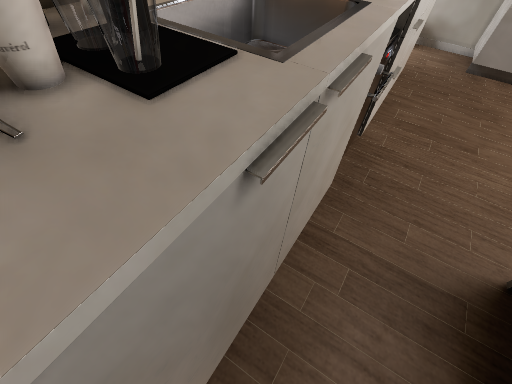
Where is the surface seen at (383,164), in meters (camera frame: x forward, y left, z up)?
(1.653, -0.817, 0.176)

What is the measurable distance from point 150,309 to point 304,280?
95.0 centimetres

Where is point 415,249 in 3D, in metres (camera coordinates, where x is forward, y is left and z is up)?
(1.252, -0.774, -0.279)

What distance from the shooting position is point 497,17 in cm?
249.7

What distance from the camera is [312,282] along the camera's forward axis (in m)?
1.115

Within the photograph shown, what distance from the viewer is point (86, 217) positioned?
0.214 m

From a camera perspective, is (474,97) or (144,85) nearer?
(144,85)

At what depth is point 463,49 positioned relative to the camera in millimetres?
2974

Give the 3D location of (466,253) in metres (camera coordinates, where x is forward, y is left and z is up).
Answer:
(1.253, -1.022, -0.299)

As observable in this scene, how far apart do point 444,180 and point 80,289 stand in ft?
6.258

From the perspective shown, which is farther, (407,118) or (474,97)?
(474,97)

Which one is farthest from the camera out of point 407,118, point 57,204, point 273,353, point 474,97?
point 474,97

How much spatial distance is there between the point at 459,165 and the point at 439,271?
88.6cm

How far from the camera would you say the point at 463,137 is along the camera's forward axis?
1902 millimetres

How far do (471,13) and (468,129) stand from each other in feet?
5.852

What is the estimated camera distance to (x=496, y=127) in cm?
201.6

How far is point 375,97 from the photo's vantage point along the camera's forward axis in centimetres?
107.1

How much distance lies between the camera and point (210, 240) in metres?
0.317

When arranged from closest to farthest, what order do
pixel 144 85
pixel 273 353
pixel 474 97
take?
1. pixel 144 85
2. pixel 273 353
3. pixel 474 97

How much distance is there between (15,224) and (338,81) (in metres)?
0.491

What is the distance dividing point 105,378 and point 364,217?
1.327 meters

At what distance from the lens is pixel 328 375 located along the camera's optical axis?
0.899 meters

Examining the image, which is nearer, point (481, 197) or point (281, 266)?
point (281, 266)
